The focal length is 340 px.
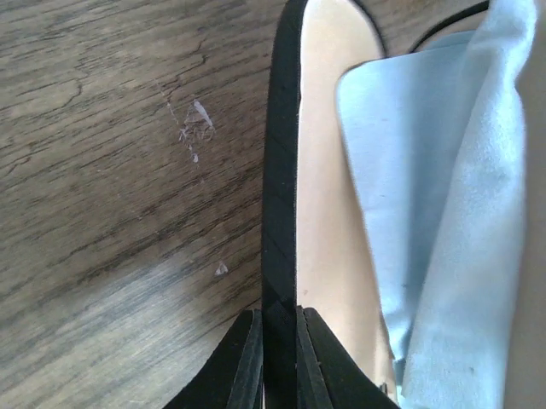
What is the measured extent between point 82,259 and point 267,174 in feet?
0.253

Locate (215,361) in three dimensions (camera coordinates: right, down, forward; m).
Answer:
(-0.012, 0.029, 0.063)

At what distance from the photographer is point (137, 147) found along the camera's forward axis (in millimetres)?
122

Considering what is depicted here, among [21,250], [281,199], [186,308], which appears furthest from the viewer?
[186,308]

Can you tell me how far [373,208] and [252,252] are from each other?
58 mm

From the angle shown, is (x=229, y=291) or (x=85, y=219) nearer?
(x=85, y=219)

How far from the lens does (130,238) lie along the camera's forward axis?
12.4 cm

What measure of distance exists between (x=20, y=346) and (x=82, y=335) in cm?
1.8

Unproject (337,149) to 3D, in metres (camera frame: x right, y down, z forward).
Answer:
(0.027, -0.026, 0.147)

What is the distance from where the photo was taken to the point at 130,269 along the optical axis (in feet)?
0.412

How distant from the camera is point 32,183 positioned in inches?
4.29

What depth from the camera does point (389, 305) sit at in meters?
0.150

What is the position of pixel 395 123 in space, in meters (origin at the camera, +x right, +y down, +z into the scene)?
(0.054, -0.038, 0.152)

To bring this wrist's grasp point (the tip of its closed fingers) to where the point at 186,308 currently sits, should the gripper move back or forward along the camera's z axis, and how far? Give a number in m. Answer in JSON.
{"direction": "forward", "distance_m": 0.042}

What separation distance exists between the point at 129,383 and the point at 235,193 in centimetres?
8.6

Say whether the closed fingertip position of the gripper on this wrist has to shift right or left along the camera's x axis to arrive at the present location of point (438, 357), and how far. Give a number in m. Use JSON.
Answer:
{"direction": "right", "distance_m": 0.064}

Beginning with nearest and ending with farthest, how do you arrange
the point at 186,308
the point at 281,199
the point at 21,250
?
the point at 281,199 < the point at 21,250 < the point at 186,308

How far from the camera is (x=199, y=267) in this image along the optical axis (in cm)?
13.7

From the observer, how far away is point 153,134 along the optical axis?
0.123 meters

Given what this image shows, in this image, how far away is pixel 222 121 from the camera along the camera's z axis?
134 mm

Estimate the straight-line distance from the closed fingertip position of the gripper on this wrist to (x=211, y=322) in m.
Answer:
0.057

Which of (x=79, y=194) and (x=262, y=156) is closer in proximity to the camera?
(x=79, y=194)

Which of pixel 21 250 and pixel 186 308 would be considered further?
pixel 186 308

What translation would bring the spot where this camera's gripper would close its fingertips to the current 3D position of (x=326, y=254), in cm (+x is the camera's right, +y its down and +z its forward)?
(2.0, -1.5, 4.6)

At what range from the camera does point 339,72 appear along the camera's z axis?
14.9 cm

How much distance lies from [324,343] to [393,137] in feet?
0.363

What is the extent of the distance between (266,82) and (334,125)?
0.035 meters
